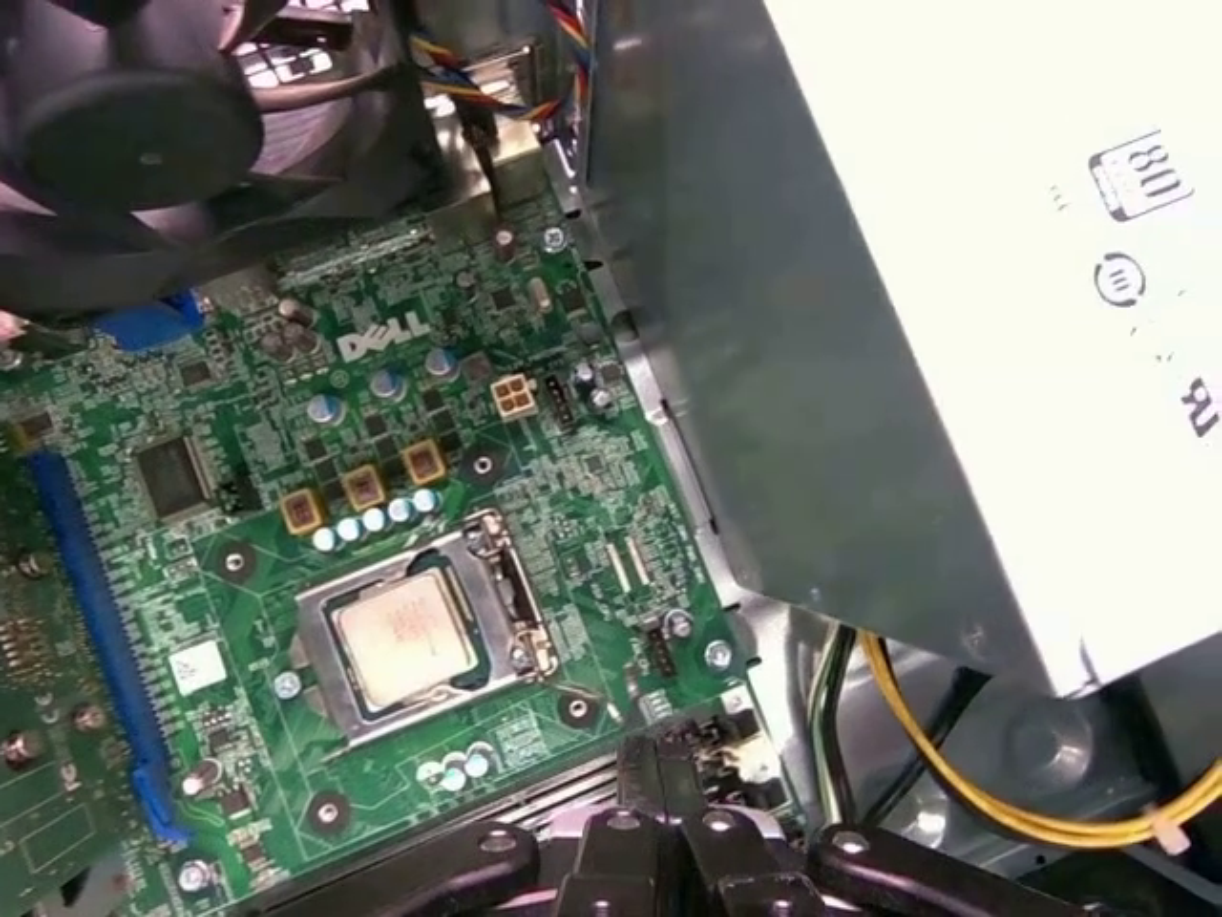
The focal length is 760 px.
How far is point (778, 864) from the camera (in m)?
0.097
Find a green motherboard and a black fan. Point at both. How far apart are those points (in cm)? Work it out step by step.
Green motherboard: pixel (375, 511), depth ≈ 21.0 cm
Black fan: pixel (155, 172), depth ≈ 12.9 cm
Difference across the image ≈ 6.4 cm
Depth difference = 21.0 - 12.9 = 8.1 cm
Straight-line distance = √(difference across the image² + depth difference²) = √(6.4² + 8.1²) = 10.3 cm
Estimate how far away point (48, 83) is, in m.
0.109
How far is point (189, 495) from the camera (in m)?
0.213
